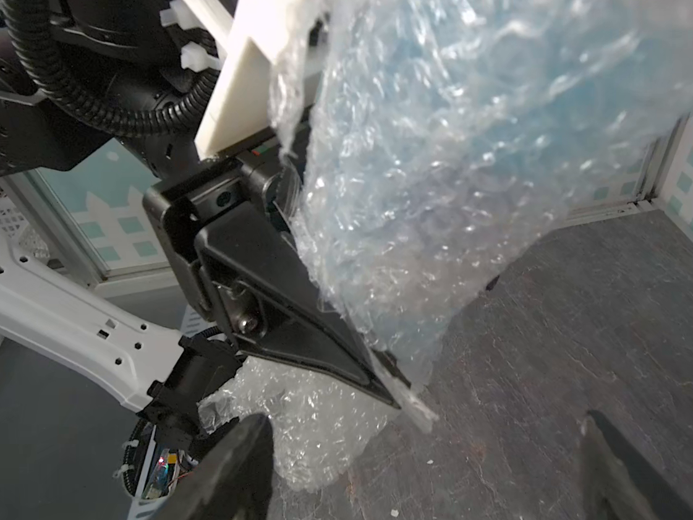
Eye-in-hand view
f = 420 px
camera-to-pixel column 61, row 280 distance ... 432 mm
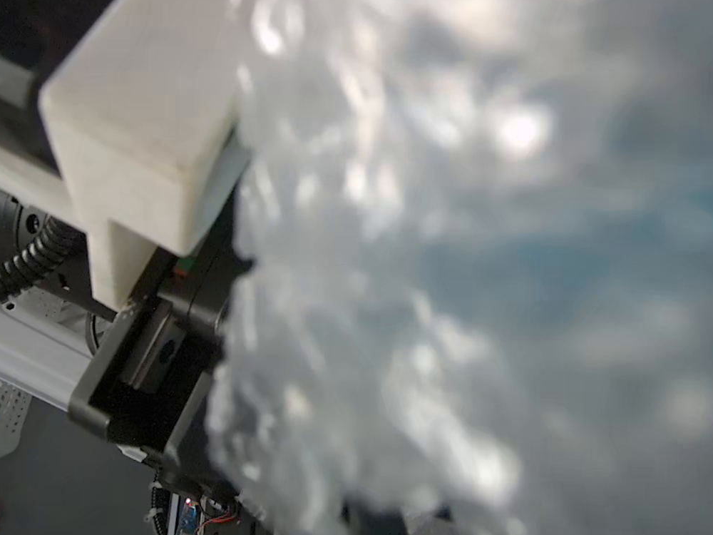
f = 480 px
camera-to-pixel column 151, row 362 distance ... 125 mm
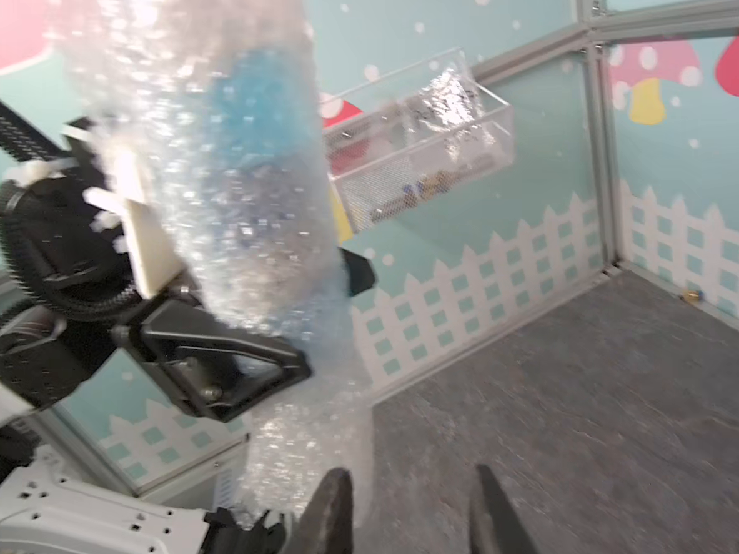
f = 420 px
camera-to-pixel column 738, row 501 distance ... 423 mm
